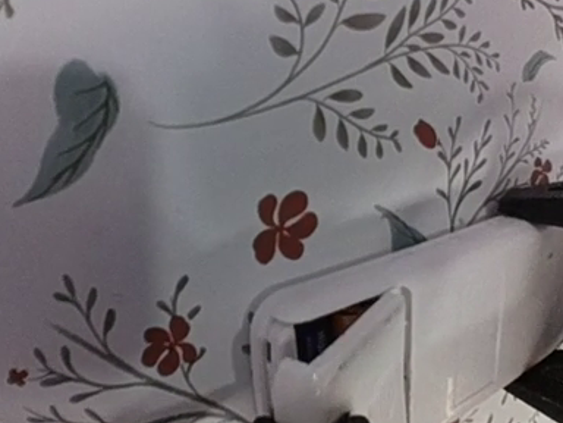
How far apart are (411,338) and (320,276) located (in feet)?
0.084

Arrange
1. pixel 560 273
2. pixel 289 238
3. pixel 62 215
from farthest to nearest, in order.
pixel 560 273 → pixel 289 238 → pixel 62 215

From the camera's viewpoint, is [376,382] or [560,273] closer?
[376,382]

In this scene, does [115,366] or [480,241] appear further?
[480,241]

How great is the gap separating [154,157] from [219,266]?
1.04 inches

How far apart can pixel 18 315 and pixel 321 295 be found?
0.204ft

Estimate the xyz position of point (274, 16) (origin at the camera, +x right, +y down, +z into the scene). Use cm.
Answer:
(-0.2, -4.2, 10.2)

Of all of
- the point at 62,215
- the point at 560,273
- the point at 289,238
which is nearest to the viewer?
the point at 62,215

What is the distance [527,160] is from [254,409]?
0.385 feet

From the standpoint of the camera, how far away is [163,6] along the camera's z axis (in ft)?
0.294

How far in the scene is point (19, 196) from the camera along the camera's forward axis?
0.082 m

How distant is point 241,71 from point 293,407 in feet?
0.223

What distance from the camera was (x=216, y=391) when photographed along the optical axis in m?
0.108

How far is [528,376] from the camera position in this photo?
5.72 inches

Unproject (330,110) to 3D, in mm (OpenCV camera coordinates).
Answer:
(11, -23, 112)

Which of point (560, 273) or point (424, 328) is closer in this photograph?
point (424, 328)

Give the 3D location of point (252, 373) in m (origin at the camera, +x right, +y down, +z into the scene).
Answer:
(-0.007, 0.037, 0.112)

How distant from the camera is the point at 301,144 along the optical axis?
0.360 ft

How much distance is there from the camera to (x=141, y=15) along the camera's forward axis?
88 mm

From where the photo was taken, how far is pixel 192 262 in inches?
3.97

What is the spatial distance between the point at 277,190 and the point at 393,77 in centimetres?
4.2

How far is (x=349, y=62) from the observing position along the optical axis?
113 mm

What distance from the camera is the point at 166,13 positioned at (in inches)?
3.55
